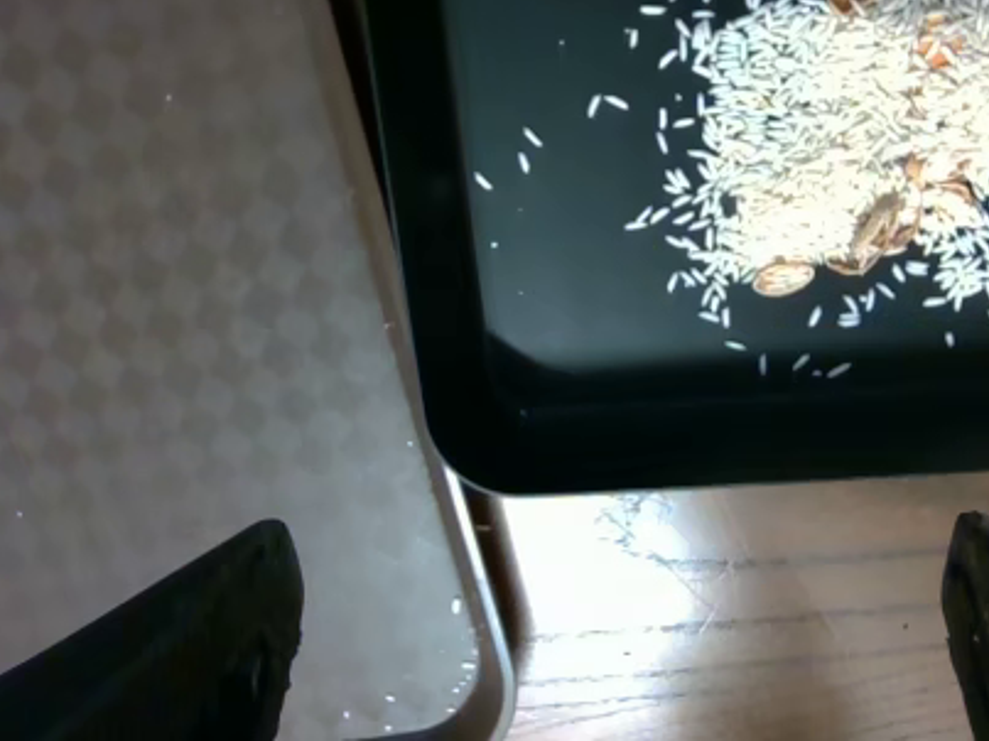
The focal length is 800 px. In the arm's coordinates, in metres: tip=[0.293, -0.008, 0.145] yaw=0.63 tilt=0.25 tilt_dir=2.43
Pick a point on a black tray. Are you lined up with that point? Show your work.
Black tray: at (590, 388)
Where the gripper would land: (637, 316)
Error right in the picture ~ -0.015 m
Error up in the picture ~ -0.024 m
Picture right, in the arm's axes = (cos(yaw), sin(yaw)) = (cos(0.63), sin(0.63)) = (0.808, 0.589)
Picture up, in the arm's axes = (-sin(yaw), cos(yaw)) = (-0.589, 0.808)
Move = error right * picture right + error up * picture up = -0.015 * (0.808, 0.589) + (-0.024) * (-0.589, 0.808) = (0.002, -0.028) m
Target = tip + move = (0.293, -0.008) + (0.002, -0.028) = (0.295, -0.036) m
Length of the move = sqrt(0.002**2 + (-0.028)**2) = 0.028 m
Lined up (within 0.02 m)? 0.028 >= 0.02, so no
